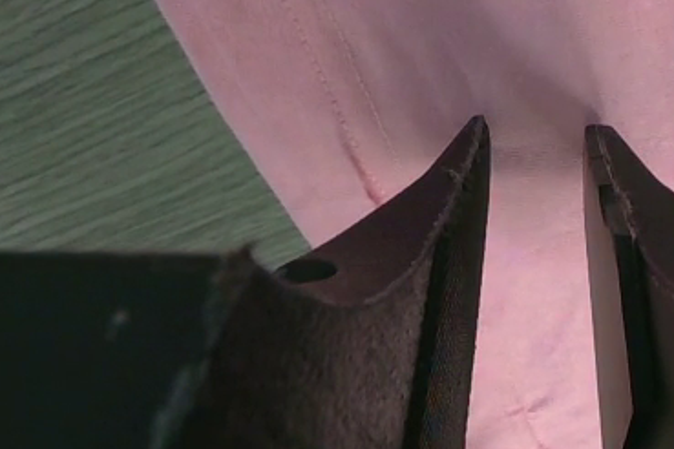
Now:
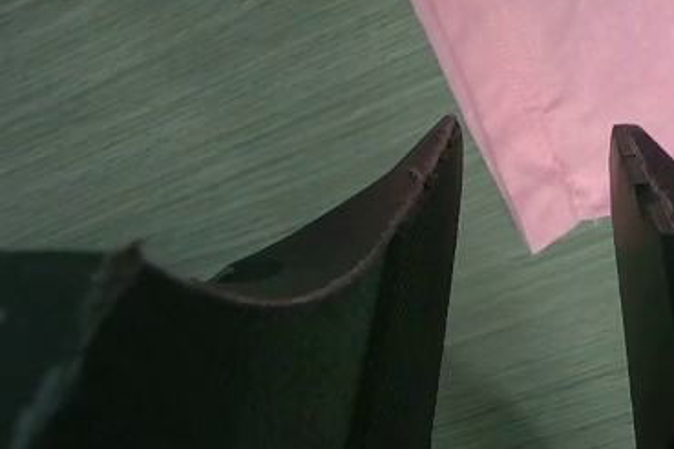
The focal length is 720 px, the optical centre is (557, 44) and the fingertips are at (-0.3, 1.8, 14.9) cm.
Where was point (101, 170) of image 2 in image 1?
out of view
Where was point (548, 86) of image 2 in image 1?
[533, 388]
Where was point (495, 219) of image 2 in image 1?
out of view
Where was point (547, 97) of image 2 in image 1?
[531, 398]
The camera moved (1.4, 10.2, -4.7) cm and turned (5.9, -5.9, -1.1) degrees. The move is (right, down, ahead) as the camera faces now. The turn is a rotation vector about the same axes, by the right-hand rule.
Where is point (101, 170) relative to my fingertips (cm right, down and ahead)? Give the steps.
In image 1: out of view, so can't triangulate
Estimated depth ≈ 25.3 cm
Right of the camera ≈ -16.2 cm
Down from the camera ≈ 4.5 cm
From the fingertips = (right, down, depth) - fingertips = (-16.2, 4.5, 25.3) - (-0.3, 1.8, 14.9) = (-15.9, 2.7, 10.4) cm
Would the fingertips close on that exact spot? no
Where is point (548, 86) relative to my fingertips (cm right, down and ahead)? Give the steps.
In image 1: (533, 388)
Lens distortion: small
With the camera's turn undone = (533, 388) rotated by (-5.9, 5.9, 1.1) degrees = (600, 485)
Disparity in y = 485 - 86 = 399 px
Pixels from centre = 485 - 44 = 441 px
Depth = (focal length · move down - pixels from centre · move ahead) / disparity = (720 · 10.2 - 441 · (-4.7)) / 399 = (7344 - (-2072.7)) / 399 = 9416.7 / 399 = 23.6 cm
Right of the camera = (x - centre x) · depth / focal length = (548 - 557) · 23.6 / 720 = -0.3 cm
Down from the camera = (y - centre y) · depth / focal length = (86 - 44) · 23.6 / 720 = 1.4 cm
From the fingertips = (right, down, depth) - fingertips = (-0.3, 1.4, 23.6) - (-0.3, 1.8, 14.9) = (0.0, -0.4, 8.7) cm
Would the fingertips close on that exact spot? no
